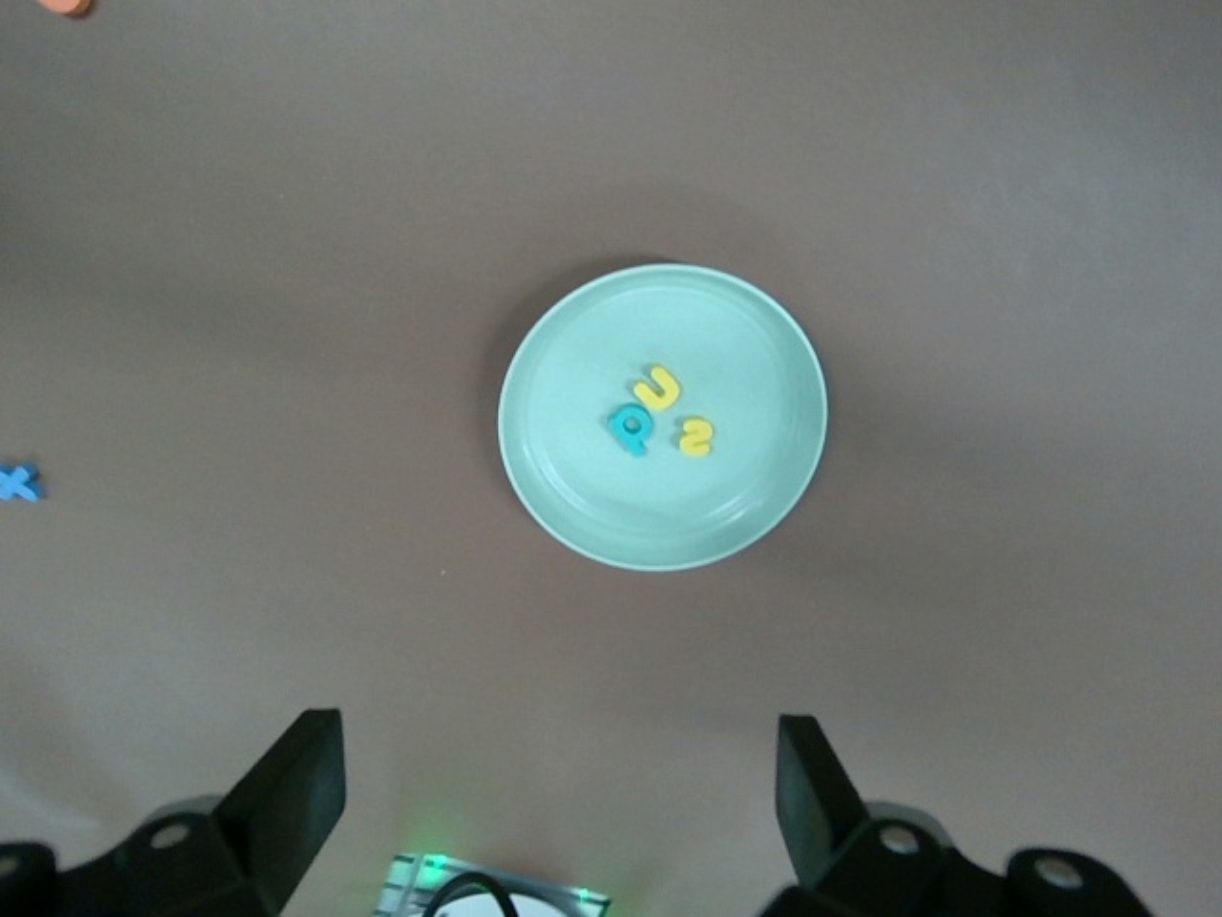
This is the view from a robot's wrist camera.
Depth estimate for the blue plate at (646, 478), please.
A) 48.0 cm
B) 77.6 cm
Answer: A
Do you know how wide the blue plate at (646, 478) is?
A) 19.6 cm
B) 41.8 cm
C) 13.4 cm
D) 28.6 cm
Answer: A
